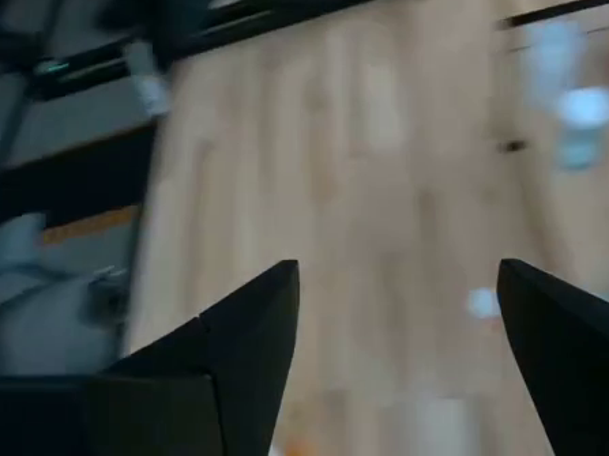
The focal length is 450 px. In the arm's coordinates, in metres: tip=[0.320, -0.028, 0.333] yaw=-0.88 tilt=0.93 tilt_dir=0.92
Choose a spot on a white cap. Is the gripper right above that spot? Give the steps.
White cap: pixel (590, 106)
Spot straight below the gripper: (493, 417)
Offset right in the picture ≈ 0.091 m
Offset up in the picture ≈ 0.148 m
Picture right, in the arm's axes = (cos(yaw), sin(yaw)) = (cos(-0.88), sin(-0.88)) = (0.637, -0.771)
Picture up, in the arm's axes = (-sin(yaw), cos(yaw)) = (0.771, 0.637)
Move = offset right × picture right + offset up × picture up = 0.091 × (0.637, -0.771) + 0.148 × (0.771, 0.637) = (0.172, 0.024) m
New position = tip + move = (0.320, -0.028) + (0.172, 0.024) = (0.492, -0.004) m
Length of the move = √(0.172² + 0.024²) = 0.174 m
Lined up (within 0.02 m)? 0.174 ≥ 0.02, so no
